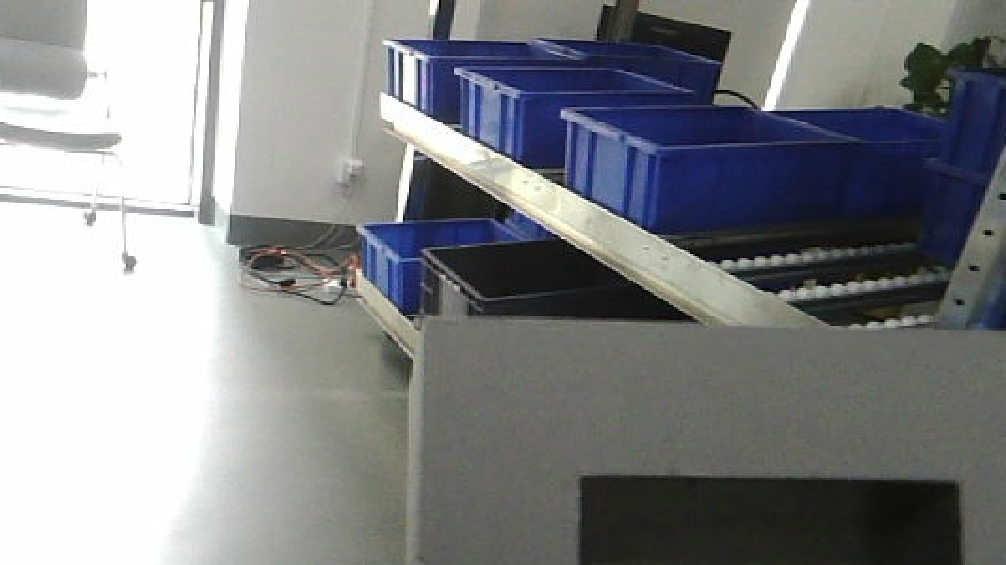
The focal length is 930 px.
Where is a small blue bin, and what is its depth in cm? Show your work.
Location: (677, 170)
Edges: (567, 170), (846, 170)
Size in the image = 846 - 567 = 279 px
Actual size ≈ 53.0 cm
Distance from the camera = focal length × actual size / size in the image = 930 × 53.0 / 279 = 176.7 cm
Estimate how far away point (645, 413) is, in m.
0.110
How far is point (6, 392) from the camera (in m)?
2.232
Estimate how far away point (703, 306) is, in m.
1.526
